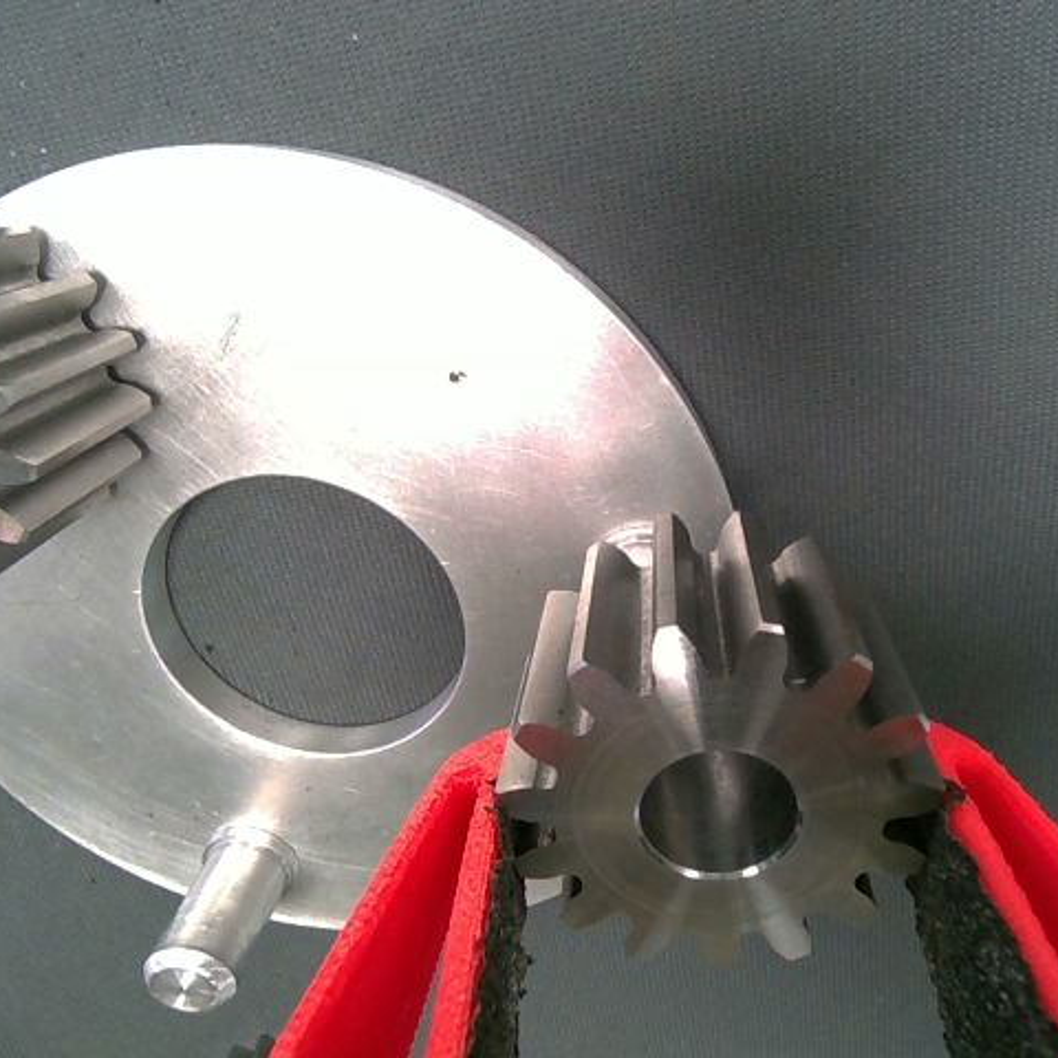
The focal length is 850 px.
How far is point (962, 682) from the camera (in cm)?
14.0
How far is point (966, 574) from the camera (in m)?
0.13
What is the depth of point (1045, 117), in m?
0.10
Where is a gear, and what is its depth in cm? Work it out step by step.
Pixel: (706, 783)
Edges: (584, 576), (807, 930)
Size in the image = sqrt((807 - 584)**2 + (930 - 576)**2) = 418 px
Actual size ~ 4.3 cm
Distance from the camera = focal length * actual size / size in the image = 850 * 4.3 / 418 = 8.7 cm
